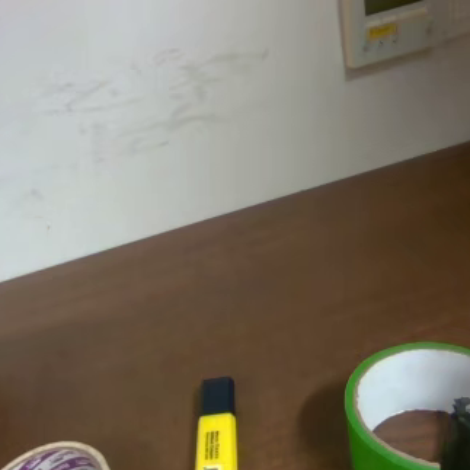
To tow the yellow marker seen at [217, 438] over to the white tape roll seen at [61, 459], which way should the robot drag it, right or left?
(A) right
(B) left
B
Which way, rightward or leftward in the camera's view, must the white tape roll seen at [61, 459] be slid to knock into the yellow marker seen at [217, 438]?
(A) rightward
(B) leftward
A
